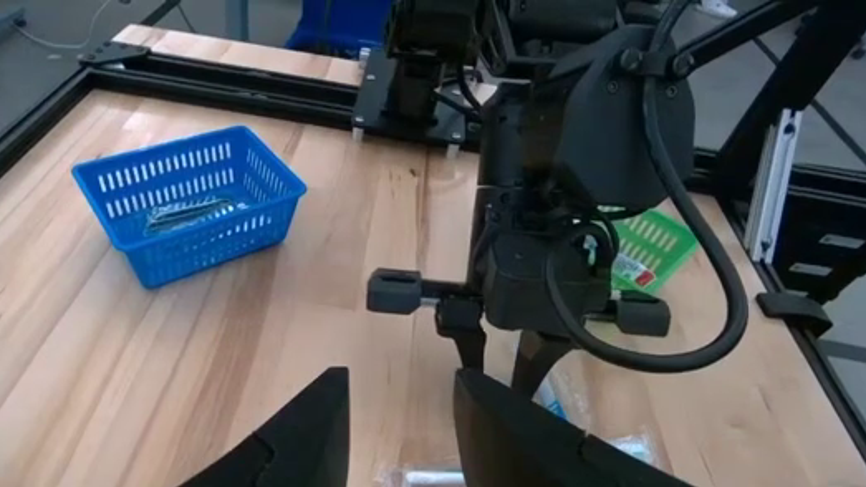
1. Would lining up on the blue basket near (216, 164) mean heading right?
no
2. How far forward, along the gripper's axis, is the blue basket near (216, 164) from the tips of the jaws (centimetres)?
around 40.3 cm
